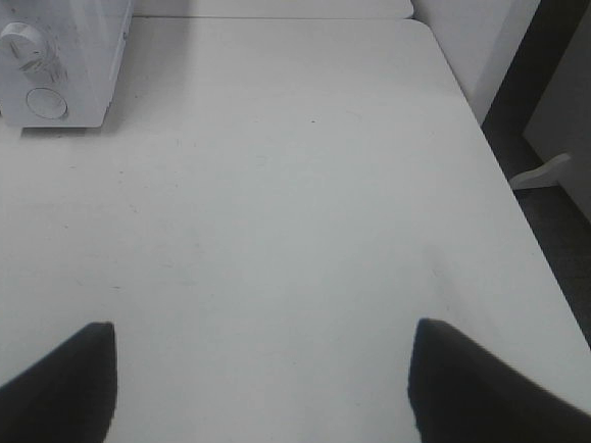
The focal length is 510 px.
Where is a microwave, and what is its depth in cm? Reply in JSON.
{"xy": [41, 60], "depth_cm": 43.4}
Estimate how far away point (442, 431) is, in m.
0.104
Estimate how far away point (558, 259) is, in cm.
127.7
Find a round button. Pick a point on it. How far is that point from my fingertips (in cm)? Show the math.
Where the fingertips would meet: pixel (265, 357), depth: about 12.0 cm
Round button: pixel (47, 104), depth: about 48.6 cm
Forward = object depth - fingertip depth = 48.6 - 12.0 = 36.6 cm
Right of the fingertips: about -20.5 cm
Down from the fingertips: about -14.5 cm
Total distance = sqrt(forward^2 + right^2 + down^2) = sqrt(36.6^2 + (-20.5)^2 + (-14.5)^2) = 44.4 cm
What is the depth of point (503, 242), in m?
0.456
